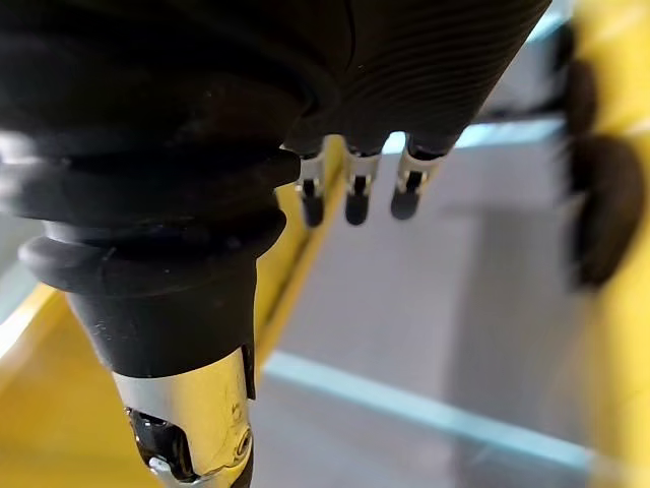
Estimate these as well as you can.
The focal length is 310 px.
range to the surface at 176,214 ... 0.04 m.
depth of the surface at 139,93 ... 0.04 m.
closer to camera (the surface at 269,203 vs the surface at 364,169) ... The surface at 269,203.
